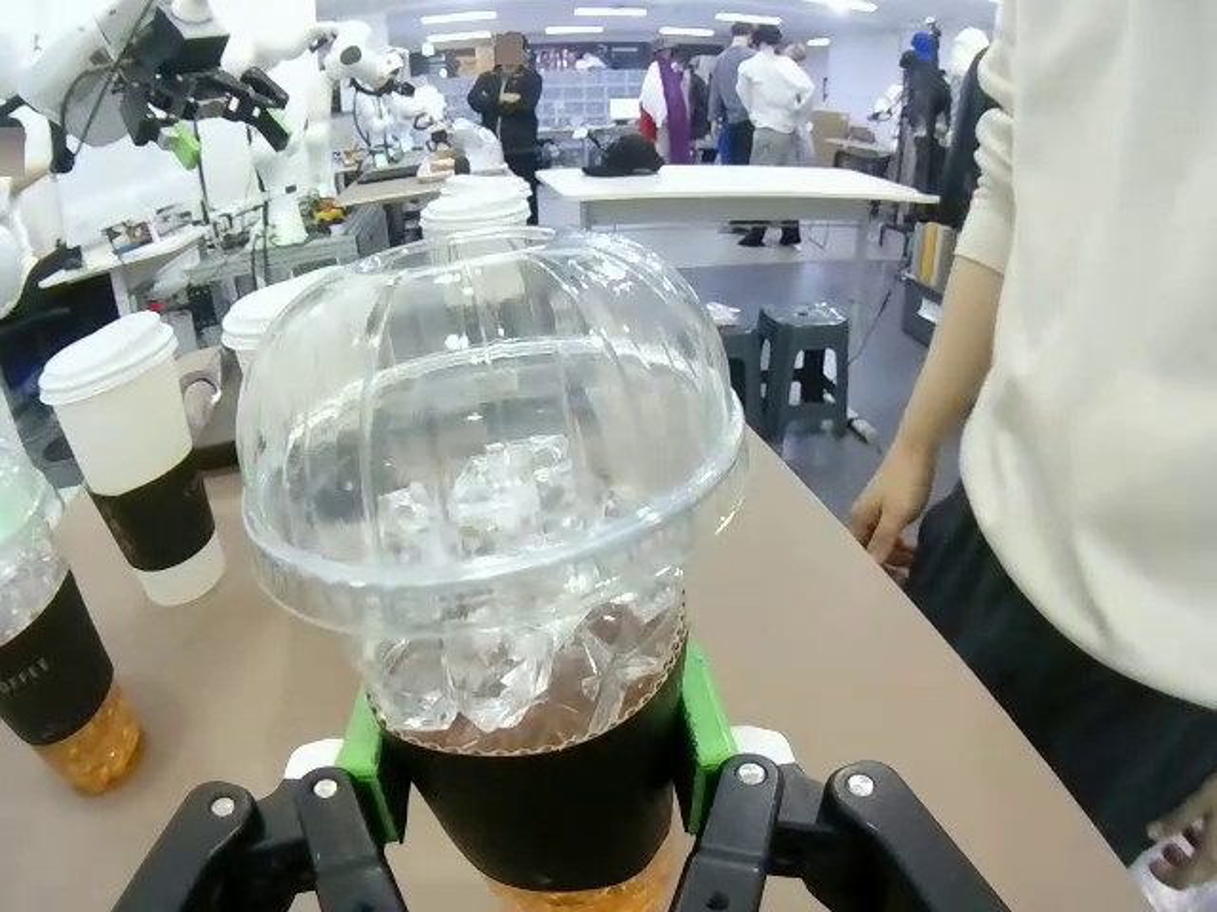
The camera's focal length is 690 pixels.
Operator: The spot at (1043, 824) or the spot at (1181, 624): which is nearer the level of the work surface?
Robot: spot at (1043, 824)
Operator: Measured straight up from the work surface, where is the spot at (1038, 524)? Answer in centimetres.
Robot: 3.0
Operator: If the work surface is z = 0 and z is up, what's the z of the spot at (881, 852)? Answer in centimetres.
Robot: 17.1
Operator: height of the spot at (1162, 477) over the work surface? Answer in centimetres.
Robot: 11.0
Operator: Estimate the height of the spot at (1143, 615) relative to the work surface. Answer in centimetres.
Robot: 3.0
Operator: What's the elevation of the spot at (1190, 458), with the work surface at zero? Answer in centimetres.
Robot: 12.7
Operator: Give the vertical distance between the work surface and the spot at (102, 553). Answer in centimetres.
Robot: 0.0
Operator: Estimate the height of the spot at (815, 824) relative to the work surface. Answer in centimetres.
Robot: 16.6
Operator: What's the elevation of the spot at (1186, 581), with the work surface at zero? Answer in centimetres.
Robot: 6.0
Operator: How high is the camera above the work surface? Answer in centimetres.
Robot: 25.7
